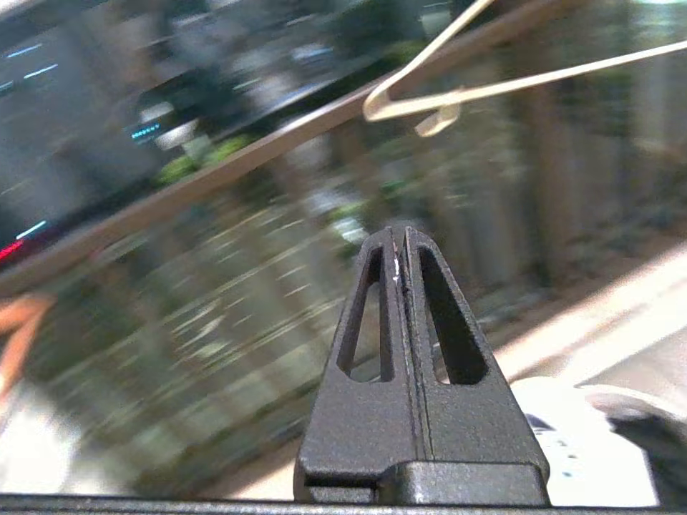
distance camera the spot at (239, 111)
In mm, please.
About 828 mm.

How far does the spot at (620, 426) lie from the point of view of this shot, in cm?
About 95.3 cm.

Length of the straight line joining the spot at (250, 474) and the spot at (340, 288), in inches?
About 23.1 in.

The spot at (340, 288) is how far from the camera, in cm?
About 106.3 cm.

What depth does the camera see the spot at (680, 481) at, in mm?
About 845 mm.

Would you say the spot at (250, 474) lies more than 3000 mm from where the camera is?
No.

